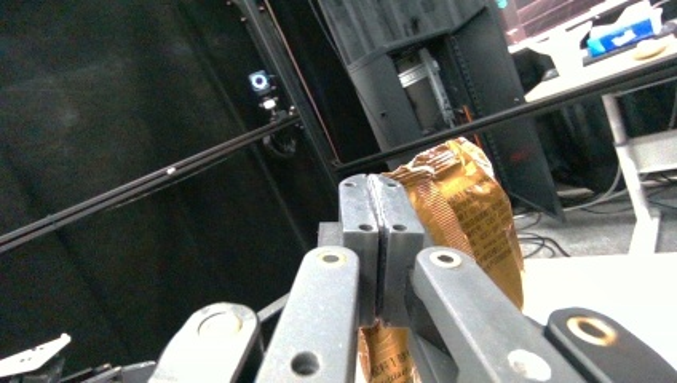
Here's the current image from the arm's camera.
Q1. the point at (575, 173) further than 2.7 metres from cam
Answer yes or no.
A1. no

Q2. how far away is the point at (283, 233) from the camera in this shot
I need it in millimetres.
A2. 1478 millimetres

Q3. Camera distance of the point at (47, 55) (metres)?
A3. 1.067 metres

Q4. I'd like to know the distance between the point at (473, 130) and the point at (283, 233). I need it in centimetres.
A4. 84.9 centimetres

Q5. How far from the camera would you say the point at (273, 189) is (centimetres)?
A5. 148.2 centimetres

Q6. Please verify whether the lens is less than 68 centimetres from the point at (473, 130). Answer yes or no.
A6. no

